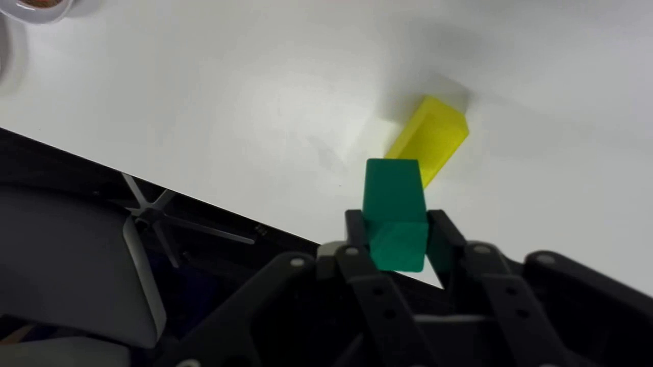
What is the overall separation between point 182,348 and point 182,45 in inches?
8.92

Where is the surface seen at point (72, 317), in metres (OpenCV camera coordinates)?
(-0.622, 0.320, 0.908)

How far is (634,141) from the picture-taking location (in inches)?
9.23

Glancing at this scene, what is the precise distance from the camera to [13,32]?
0.275 m

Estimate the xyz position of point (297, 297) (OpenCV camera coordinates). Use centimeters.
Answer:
(-0.9, 3.4, 11.3)

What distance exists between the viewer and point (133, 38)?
0.851 ft

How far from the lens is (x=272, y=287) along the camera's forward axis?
10.6 cm

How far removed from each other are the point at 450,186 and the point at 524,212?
0.058 meters

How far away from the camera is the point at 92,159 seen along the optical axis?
0.326 metres

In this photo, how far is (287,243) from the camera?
4.448ft

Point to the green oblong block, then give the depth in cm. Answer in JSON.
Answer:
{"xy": [395, 214], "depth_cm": 16.8}

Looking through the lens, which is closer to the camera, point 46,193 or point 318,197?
point 318,197

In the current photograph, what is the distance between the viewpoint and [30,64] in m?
0.287

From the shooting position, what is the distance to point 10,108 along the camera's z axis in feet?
1.025

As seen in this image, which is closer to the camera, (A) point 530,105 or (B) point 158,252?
(A) point 530,105

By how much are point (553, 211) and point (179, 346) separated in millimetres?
273

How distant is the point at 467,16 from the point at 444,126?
0.062 metres

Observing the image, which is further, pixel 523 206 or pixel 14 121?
pixel 14 121
